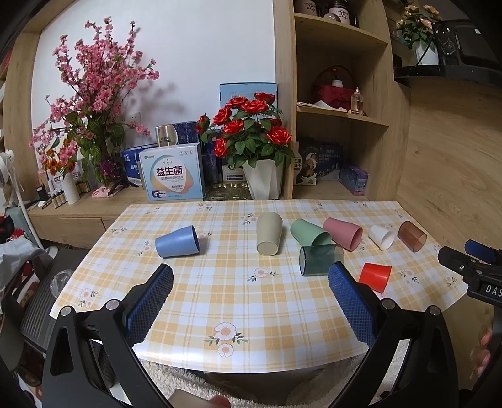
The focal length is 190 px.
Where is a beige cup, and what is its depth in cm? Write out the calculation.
Pixel: (269, 225)
Endpoints: (256, 233), (281, 234)
Apparent size = √((281 - 256)² + (234 - 233)²) = 25 px
True size ≈ 6.2 cm
Depth = focal length × true size / apparent size = 190 × 6.2 / 25 = 47.1 cm
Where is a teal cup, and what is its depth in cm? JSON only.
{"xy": [309, 234], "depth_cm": 45.1}
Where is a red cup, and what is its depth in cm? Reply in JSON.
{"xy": [375, 276], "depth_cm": 32.9}
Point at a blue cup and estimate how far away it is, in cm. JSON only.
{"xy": [182, 243], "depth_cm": 44.2}
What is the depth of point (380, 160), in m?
0.681
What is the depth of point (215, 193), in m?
0.874
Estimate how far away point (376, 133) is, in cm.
68.3
